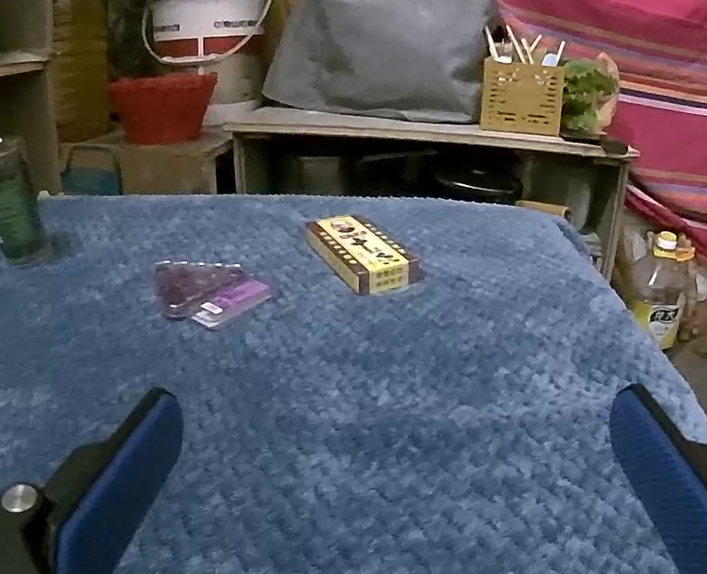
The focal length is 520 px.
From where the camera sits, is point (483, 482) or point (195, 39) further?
point (195, 39)

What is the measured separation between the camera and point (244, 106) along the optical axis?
1134 mm

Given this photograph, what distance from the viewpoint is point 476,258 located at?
0.484 meters

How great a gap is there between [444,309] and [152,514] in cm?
26.6

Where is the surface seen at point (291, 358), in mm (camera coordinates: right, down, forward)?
(-42, 48, 349)

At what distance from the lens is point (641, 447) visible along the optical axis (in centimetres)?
8.9

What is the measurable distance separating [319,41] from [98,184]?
539 mm

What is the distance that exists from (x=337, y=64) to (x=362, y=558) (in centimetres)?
98.5

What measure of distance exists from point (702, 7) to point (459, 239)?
1.137 meters

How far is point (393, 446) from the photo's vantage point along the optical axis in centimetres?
26.8

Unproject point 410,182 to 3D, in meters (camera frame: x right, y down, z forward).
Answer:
(0.119, -0.217, 1.076)

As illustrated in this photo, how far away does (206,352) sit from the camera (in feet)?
1.156

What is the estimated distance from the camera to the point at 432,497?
235 millimetres

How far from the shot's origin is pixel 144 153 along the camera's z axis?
0.867 m

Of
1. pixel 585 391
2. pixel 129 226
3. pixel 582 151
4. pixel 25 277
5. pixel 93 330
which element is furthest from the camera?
pixel 582 151

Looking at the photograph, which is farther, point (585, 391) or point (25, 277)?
point (25, 277)

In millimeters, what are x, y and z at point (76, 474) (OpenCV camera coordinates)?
(-47, 33, 77)

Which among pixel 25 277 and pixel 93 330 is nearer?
pixel 93 330

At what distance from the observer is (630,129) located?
1.194 meters

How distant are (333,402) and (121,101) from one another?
0.844 m

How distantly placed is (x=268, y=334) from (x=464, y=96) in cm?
72.3

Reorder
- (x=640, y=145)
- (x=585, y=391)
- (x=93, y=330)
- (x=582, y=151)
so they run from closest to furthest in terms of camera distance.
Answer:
1. (x=585, y=391)
2. (x=93, y=330)
3. (x=582, y=151)
4. (x=640, y=145)

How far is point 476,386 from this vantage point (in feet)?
1.033
